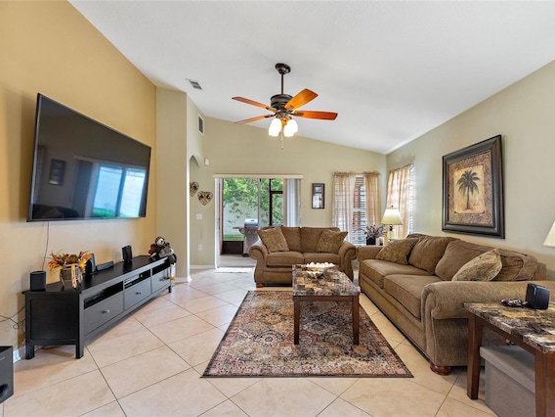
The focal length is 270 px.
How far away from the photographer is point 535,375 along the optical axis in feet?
4.21

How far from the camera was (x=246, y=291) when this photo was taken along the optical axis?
14.1ft

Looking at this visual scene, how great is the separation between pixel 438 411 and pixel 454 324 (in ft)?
2.04

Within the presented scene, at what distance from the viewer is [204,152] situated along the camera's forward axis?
19.3 feet

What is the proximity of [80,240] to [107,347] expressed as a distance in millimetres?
1267

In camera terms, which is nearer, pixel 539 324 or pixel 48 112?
pixel 539 324

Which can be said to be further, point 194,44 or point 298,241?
point 298,241

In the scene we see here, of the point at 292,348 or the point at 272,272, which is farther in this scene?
the point at 272,272

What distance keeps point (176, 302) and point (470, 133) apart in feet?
14.4

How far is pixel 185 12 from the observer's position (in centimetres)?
264

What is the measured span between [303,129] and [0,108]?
13.8ft

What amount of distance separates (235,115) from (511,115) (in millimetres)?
4328

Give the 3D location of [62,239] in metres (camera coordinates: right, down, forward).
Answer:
(-2.20, 0.32, 2.92)

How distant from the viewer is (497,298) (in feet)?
6.17

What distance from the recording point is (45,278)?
2510 mm

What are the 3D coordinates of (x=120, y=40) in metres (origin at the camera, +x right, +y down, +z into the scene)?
(-1.95, -2.10, 3.52)

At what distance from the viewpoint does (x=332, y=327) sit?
2.90m

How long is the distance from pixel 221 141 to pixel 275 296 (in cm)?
352

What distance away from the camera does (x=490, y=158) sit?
2819 mm

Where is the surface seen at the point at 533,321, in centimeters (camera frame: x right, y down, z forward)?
(149, 66, 150)

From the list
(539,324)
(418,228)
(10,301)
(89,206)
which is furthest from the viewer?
(418,228)

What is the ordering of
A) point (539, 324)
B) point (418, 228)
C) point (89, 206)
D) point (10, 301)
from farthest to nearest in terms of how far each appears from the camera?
point (418, 228) > point (89, 206) > point (10, 301) > point (539, 324)

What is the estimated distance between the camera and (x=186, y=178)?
4.84 metres
